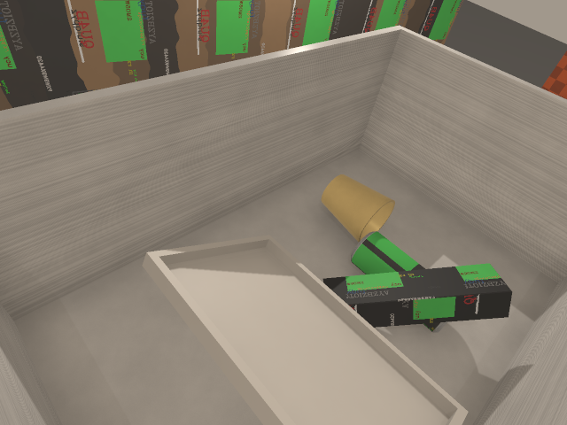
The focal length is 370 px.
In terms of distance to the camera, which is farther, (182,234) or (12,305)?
(182,234)

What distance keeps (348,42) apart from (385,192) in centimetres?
25.0

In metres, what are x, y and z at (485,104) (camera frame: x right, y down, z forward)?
(0.276, -0.148, 0.499)

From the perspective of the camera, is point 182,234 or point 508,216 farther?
point 508,216

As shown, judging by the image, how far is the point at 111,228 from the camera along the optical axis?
388 millimetres

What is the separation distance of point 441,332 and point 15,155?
46.5cm

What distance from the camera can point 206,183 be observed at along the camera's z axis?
0.450 meters

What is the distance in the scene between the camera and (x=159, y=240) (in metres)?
0.453

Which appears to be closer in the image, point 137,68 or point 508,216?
point 508,216

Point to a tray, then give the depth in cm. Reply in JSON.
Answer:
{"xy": [293, 339], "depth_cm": 29.5}

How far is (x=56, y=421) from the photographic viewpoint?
0.297 m

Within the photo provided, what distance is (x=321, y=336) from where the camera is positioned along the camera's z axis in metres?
0.312

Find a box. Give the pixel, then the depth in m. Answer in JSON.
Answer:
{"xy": [425, 295], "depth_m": 0.376}

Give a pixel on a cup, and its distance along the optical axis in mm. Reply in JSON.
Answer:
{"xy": [357, 205], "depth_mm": 484}

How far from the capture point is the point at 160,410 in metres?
0.337

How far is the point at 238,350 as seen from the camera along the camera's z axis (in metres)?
0.261

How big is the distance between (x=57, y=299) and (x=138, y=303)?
3.34 inches

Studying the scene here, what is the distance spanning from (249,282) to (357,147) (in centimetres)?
43.0

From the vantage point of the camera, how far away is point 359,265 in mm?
465

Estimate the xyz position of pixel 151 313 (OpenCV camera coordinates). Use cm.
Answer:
(-14.6, 11.1, 40.1)
